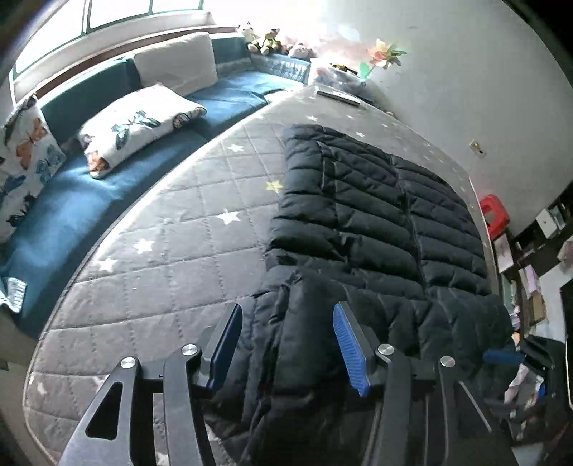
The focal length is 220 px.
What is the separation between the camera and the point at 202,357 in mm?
72

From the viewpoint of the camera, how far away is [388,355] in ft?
0.238

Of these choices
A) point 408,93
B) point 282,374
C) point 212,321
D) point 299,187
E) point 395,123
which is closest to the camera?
point 282,374

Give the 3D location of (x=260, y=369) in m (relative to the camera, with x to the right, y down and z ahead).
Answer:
(-0.018, 0.076, 0.126)

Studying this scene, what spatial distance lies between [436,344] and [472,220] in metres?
0.418

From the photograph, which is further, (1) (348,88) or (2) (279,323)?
(1) (348,88)

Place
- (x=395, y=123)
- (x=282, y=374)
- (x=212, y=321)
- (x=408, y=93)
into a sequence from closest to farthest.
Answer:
1. (x=282, y=374)
2. (x=212, y=321)
3. (x=395, y=123)
4. (x=408, y=93)

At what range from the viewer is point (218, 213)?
0.926 ft

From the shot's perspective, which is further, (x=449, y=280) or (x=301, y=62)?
(x=301, y=62)

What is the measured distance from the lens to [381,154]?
1.385ft

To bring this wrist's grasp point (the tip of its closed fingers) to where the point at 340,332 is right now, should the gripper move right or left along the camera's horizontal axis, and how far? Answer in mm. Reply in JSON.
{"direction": "right", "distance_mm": 28}

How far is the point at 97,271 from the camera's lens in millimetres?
202

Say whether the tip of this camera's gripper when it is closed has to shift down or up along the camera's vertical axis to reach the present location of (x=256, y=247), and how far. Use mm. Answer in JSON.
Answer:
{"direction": "up", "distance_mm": 37}

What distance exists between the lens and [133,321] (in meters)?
0.188

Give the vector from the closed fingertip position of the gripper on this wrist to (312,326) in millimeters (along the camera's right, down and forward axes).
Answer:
(16, 15, 7)

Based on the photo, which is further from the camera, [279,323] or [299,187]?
[299,187]

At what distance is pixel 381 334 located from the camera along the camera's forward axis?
0.154 m

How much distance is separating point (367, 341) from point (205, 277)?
19.8 centimetres

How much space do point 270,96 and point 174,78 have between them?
2.411ft

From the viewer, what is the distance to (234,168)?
33.5 cm

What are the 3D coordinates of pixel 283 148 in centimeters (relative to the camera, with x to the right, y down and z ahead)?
(-0.9, -19.2, 39.2)

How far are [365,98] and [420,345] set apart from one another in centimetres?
208.7

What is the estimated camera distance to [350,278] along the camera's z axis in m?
0.233

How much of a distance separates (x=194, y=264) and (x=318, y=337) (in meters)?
0.170

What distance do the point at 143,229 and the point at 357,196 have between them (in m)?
0.300

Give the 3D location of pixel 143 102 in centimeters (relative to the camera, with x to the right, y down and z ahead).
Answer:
(-80.4, -81.2, 82.4)

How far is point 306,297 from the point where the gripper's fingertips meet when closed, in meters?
0.021
